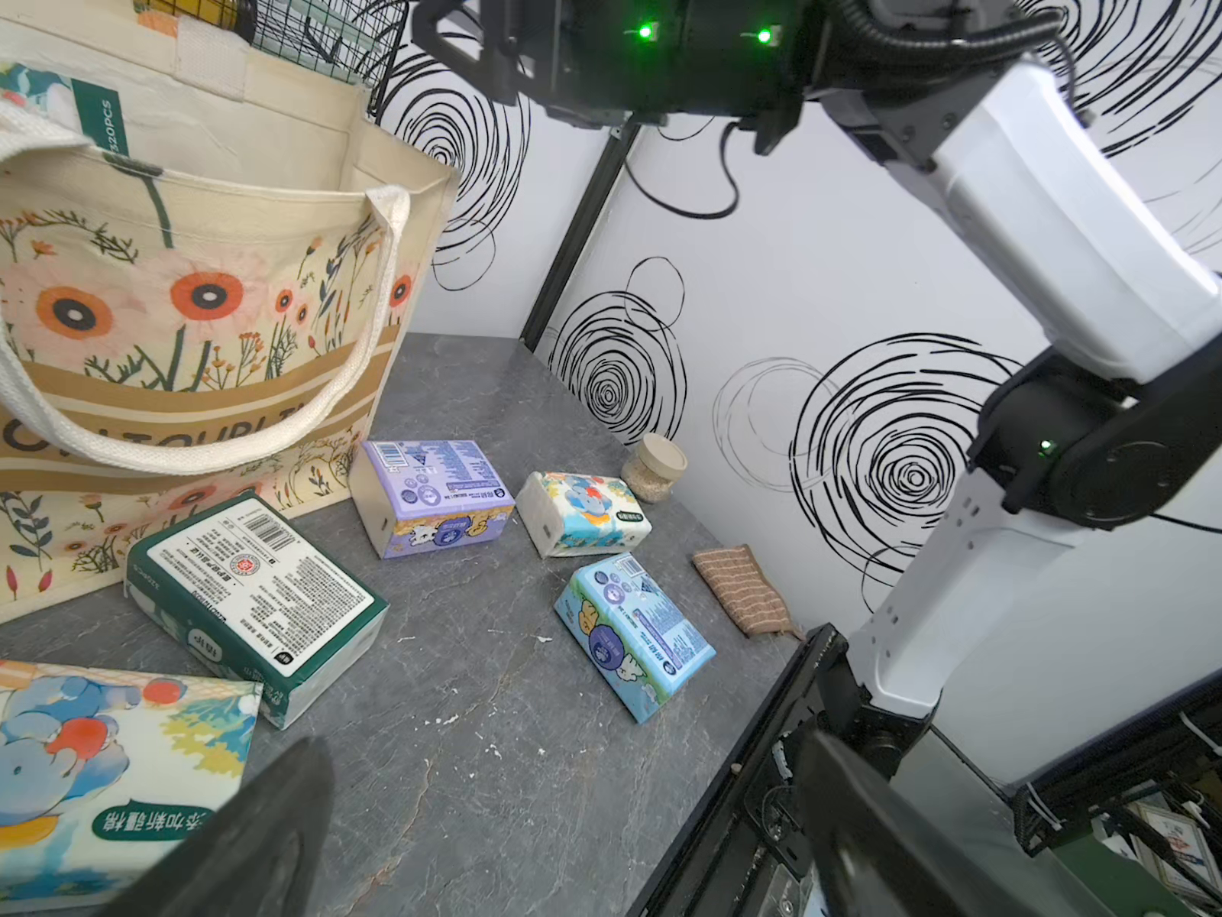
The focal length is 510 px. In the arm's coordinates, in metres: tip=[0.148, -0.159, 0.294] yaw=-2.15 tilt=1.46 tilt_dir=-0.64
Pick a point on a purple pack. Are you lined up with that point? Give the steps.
Purple pack: pixel (428, 488)
Where the gripper would land if lowered straight down: below the image
Gap right in the image ≈ -0.028 m
Gap up in the image ≈ 0.341 m
Image right, in the arm's axes = (cos(yaw), sin(yaw)) = (cos(-2.15), sin(-2.15)) = (-0.547, -0.837)
Image up, in the arm's axes = (-sin(yaw), cos(yaw)) = (0.837, -0.547)
Move = gap right × image right + gap up × image up = -0.028 × (-0.547, -0.837) + 0.341 × (0.837, -0.547) = (0.301, -0.163) m
Target = tip + move = (0.148, -0.159) + (0.301, -0.163) = (0.449, -0.322) m
Length of the move = √(0.301² + (-0.163)²) = 0.342 m
Lined up (within 0.02 m)? 0.342 ≥ 0.02, so no
